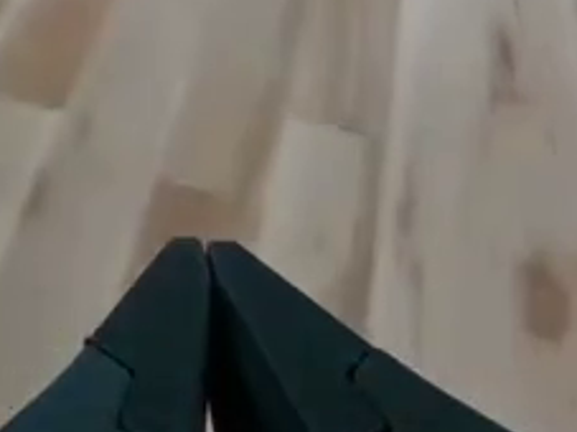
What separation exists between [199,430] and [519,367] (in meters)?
0.265

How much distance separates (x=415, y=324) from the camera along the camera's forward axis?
0.311 meters

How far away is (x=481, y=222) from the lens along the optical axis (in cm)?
34.4

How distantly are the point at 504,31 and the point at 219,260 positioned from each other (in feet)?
1.129

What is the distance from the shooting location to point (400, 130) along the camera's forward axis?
361 mm

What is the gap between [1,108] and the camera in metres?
0.317

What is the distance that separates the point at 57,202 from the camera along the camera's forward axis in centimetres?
30.0

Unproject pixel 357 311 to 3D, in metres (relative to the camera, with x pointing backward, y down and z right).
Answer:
(-0.308, 0.034, 0.023)

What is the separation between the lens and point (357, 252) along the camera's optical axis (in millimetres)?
322

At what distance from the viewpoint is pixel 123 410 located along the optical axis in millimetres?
63

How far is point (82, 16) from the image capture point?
1.161 ft

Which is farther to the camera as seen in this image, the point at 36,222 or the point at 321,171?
the point at 321,171

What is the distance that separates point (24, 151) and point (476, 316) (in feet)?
0.589

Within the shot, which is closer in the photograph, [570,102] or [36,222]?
[36,222]

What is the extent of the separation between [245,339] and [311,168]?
25.8cm

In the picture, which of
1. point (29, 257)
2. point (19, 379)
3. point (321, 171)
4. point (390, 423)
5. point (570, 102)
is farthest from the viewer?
point (570, 102)

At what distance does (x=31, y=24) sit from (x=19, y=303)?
0.136 meters

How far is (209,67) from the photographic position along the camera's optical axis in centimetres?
35.5

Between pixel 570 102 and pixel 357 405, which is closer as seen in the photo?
pixel 357 405

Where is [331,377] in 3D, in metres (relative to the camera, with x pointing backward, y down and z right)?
(-0.072, 0.013, 0.003)

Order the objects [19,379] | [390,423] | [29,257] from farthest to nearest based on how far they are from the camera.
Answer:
[29,257], [19,379], [390,423]

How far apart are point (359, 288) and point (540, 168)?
106 mm

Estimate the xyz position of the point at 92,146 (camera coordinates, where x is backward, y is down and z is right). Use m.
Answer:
(-0.318, -0.027, -0.078)
